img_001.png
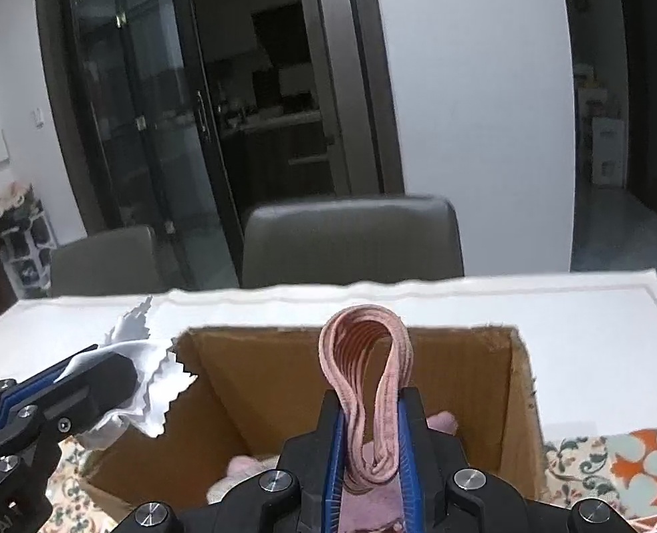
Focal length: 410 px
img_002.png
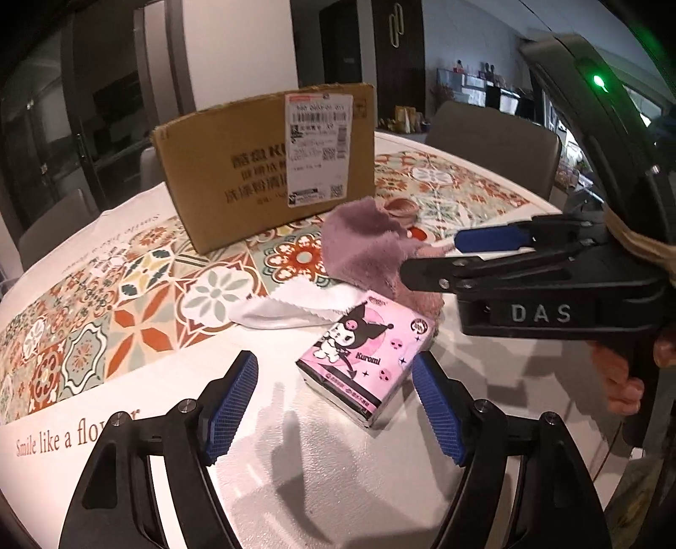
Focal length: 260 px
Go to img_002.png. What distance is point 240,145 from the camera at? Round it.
The depth is 0.2 m.
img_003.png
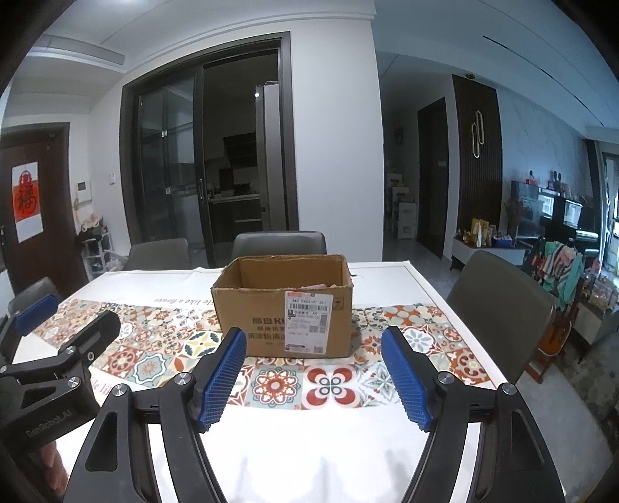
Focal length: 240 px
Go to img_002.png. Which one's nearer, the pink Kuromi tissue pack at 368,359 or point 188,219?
The pink Kuromi tissue pack at 368,359, by the look of it.
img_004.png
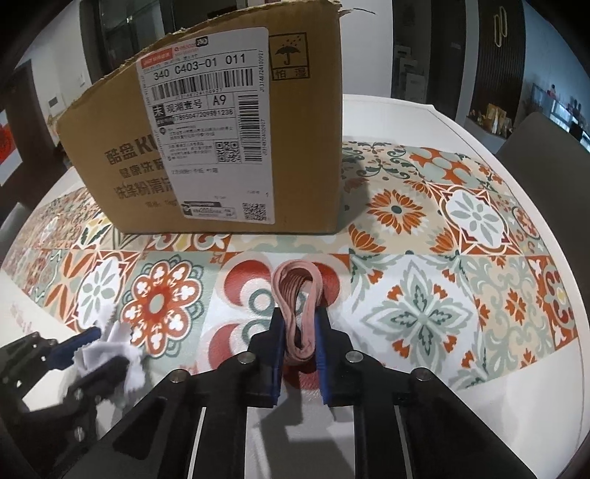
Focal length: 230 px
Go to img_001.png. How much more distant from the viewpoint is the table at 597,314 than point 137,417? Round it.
Depth difference is 0.3 m.
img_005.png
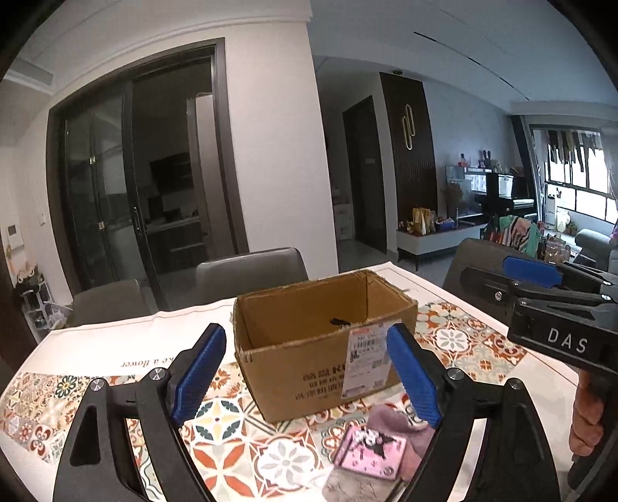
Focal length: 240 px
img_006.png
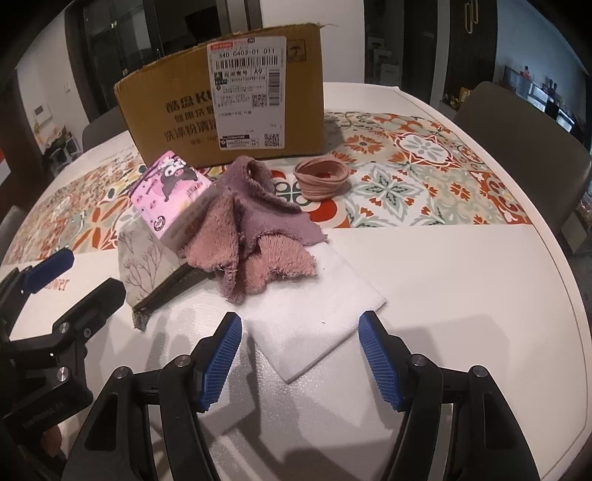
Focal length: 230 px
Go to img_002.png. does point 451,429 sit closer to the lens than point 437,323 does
Yes
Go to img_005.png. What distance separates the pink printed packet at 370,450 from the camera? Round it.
Roughly 0.2 m from the viewpoint.
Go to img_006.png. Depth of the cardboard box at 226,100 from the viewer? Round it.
That's 0.2 m.
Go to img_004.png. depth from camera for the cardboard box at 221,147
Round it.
About 0.1 m.
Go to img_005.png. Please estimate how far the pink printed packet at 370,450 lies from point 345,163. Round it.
About 3.8 m.
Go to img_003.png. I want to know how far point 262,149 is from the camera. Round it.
I'd say 1.6 m.
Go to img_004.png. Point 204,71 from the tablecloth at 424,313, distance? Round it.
Looks like 0.2 m.
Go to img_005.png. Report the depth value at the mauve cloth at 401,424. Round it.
Looks like 0.2 m.
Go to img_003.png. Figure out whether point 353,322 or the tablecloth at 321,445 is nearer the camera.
The tablecloth at 321,445, I think.
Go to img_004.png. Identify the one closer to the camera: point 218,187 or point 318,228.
Looks like point 218,187.
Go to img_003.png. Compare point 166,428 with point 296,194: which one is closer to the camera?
Point 166,428 is nearer the lens.
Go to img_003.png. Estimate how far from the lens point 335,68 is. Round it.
1.2 m from the camera.
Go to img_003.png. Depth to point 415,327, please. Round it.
Approximately 0.5 m.
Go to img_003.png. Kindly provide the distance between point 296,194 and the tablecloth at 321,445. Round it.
It's about 1.5 m.
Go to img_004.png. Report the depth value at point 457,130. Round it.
It's about 0.3 m away.
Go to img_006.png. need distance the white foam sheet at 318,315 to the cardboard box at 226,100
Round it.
I get 0.2 m.
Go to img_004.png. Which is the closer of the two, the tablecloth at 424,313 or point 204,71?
Point 204,71 is closest.
